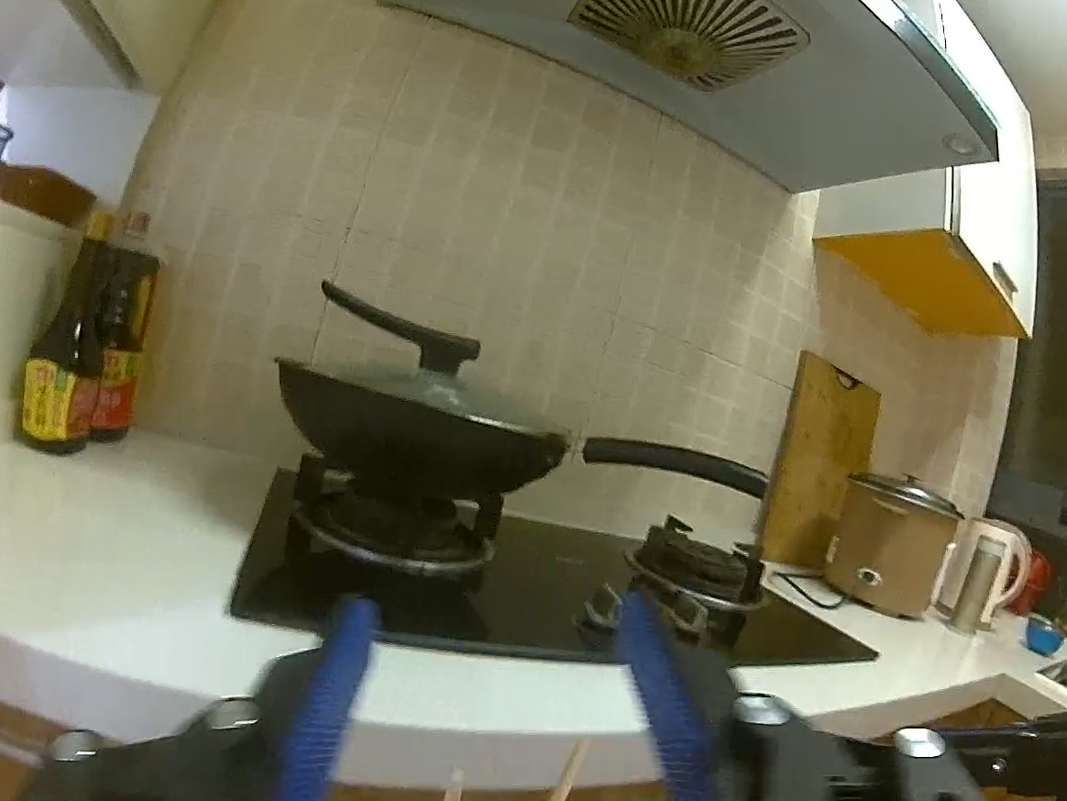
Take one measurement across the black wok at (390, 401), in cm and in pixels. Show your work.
Actual size ≈ 27.9 cm
Opposite edges: (279, 358), (555, 466)
Size in the image = √((555 − 279)² + (466 − 358)²) = 296 px
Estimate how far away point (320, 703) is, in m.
0.09
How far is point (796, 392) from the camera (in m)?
1.07
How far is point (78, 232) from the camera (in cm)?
54.0
